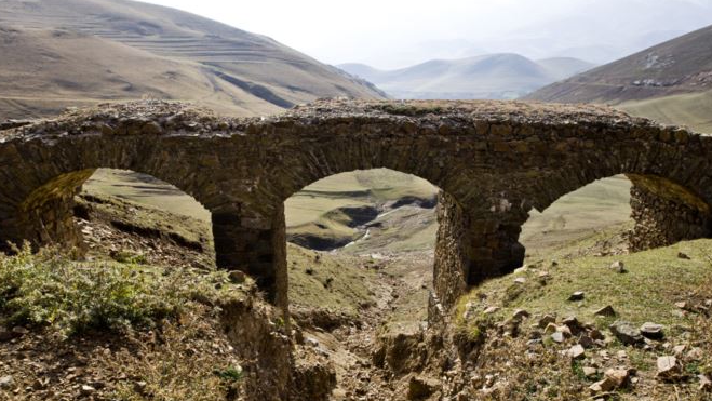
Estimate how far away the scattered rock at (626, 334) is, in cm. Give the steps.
Edges: (613, 323), (641, 342)
Actual size: about 33.9 cm
Size in the image = sqrt((641 - 613)^2 + (342 - 323)^2) = 34 px
Focal length: about 580 px
Depth = focal length * actual size / size in the image = 580 * 33.9 / 34 = 578.3 cm
